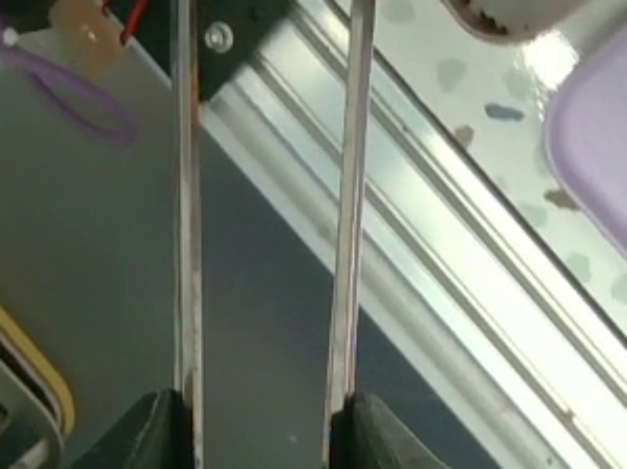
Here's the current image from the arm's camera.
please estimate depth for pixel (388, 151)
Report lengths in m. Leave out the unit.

0.382

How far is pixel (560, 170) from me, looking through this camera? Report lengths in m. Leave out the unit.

0.345

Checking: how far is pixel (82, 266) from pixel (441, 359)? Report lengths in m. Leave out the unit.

0.212

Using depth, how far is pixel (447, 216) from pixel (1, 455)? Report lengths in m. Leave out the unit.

0.331

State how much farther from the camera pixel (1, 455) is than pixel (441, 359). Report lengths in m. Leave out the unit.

0.110

